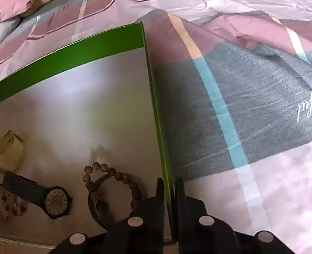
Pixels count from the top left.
Q1. depth of the black watch at (43,191)
A1. 15.4 cm

Q2. depth of the spot at (151,160)
A2. 18.7 cm

Q3. depth of the spot at (267,61)
A3. 18.5 cm

Q4. depth of the spot at (187,131)
A4. 19.6 cm

Q5. depth of the spot at (114,194)
A5. 17.4 cm

